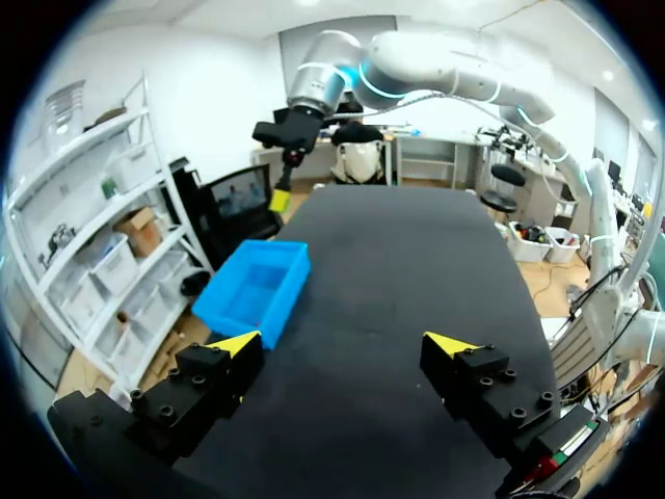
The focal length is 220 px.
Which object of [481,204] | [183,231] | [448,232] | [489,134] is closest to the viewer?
[448,232]

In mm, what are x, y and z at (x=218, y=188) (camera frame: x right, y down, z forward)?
(-661, -353, 1008)

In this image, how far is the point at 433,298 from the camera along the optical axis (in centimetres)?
40.2

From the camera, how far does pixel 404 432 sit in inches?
8.43

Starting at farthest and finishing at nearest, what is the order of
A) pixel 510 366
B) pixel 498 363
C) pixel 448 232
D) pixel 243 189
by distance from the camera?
pixel 243 189
pixel 448 232
pixel 510 366
pixel 498 363

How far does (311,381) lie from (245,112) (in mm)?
3012

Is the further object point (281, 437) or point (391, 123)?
point (391, 123)

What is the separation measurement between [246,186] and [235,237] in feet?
1.083

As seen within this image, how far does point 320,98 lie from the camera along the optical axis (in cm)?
30.0

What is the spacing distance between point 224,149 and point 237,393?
8.724ft

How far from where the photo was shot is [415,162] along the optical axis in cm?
285.9

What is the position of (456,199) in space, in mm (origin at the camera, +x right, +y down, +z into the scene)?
(462, -223, 779)

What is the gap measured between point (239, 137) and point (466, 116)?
3.070m

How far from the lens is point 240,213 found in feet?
3.889

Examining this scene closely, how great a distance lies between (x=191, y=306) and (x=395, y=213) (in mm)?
1605

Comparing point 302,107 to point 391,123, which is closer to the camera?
point 302,107

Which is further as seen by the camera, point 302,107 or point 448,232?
point 448,232

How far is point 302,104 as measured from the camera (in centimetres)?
31.2

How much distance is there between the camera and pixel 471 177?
2767 millimetres

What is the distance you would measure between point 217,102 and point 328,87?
239.3 centimetres

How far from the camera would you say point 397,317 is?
37.8cm

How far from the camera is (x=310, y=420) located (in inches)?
9.52

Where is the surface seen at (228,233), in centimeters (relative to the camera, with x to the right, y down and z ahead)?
(-68.9, -12.8, 119.9)
